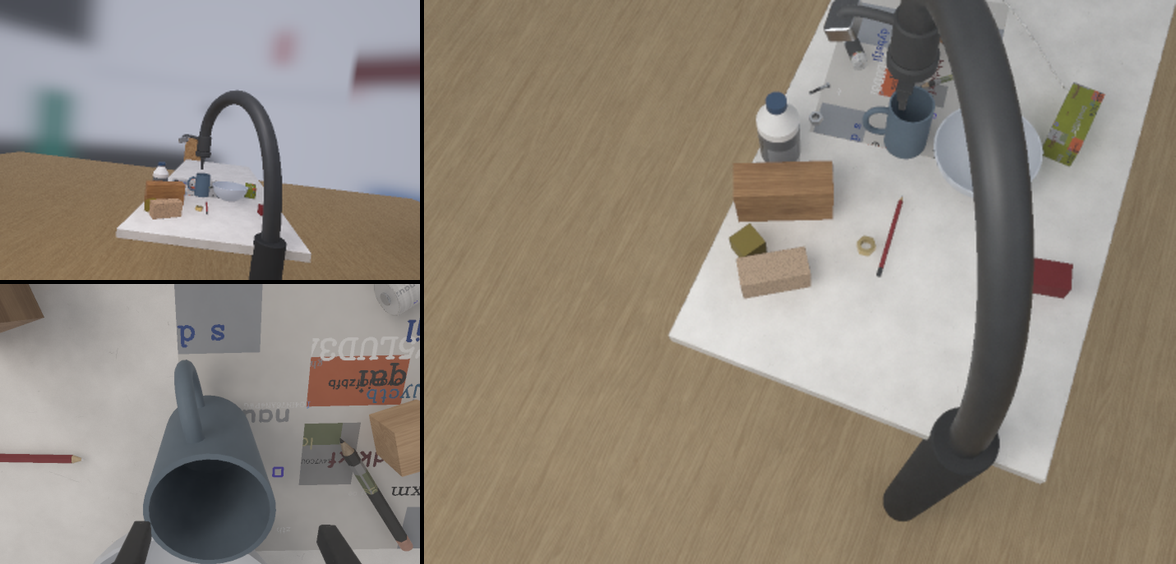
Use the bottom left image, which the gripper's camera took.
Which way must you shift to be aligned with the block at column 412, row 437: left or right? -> right
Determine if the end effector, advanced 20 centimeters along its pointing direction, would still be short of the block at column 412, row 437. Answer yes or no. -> no
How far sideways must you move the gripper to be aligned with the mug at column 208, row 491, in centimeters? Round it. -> 1 left
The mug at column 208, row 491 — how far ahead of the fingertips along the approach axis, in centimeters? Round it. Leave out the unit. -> 9
